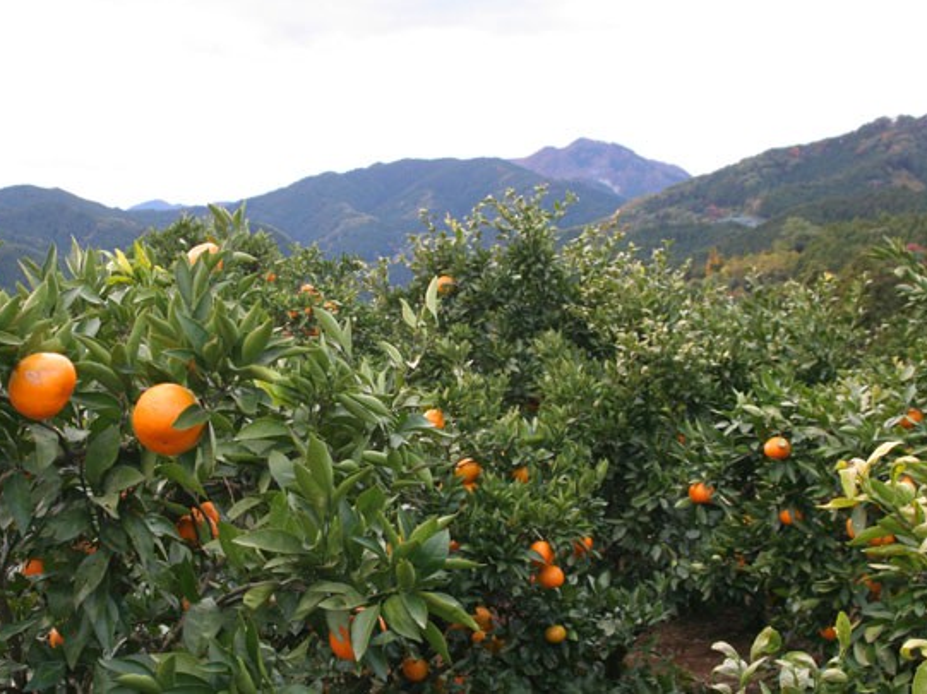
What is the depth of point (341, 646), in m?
1.47
